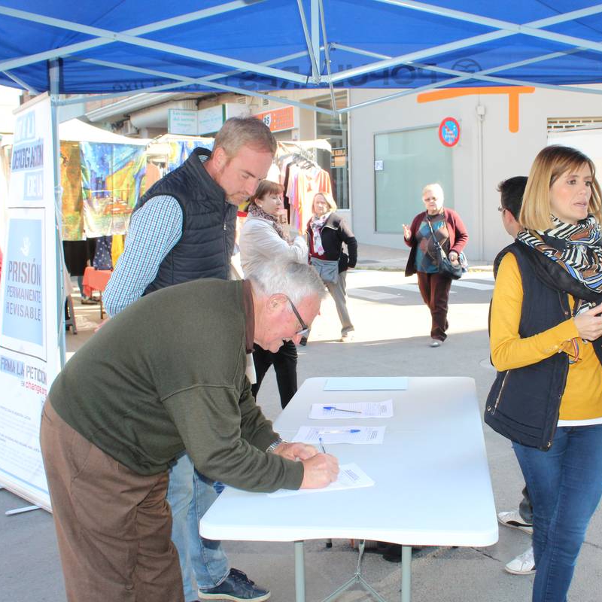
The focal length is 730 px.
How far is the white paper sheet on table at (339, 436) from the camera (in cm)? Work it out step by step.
Endpoints: (295, 435), (384, 435)
Actual size: about 31.8 cm
Apparent size = 384 - 295 = 89 px
Depth = focal length * actual size / apparent size = 730 * 31.8 / 89 = 260.8 cm
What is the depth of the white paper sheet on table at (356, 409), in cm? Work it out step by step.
Endpoints: (309, 413), (393, 408)
Actual size: about 33.5 cm
Apparent size = sqrt((393 - 309)^2 + (413 - 408)^2) = 84 px
Depth = focal length * actual size / apparent size = 730 * 33.5 / 84 = 291.1 cm
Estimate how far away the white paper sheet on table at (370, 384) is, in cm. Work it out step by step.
Endpoints: (324, 384), (408, 383)
Actual size: about 38.0 cm
Apparent size = sqrt((408 - 324)^2 + (384 - 383)^2) = 84 px
Depth = focal length * actual size / apparent size = 730 * 38.0 / 84 = 330.2 cm
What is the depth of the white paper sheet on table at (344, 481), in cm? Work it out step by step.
Endpoints: (267, 495), (374, 482)
Actual size: about 32.1 cm
Apparent size = sqrt((374 - 267)^2 + (495 - 482)^2) = 108 px
Depth = focal length * actual size / apparent size = 730 * 32.1 / 108 = 217.0 cm
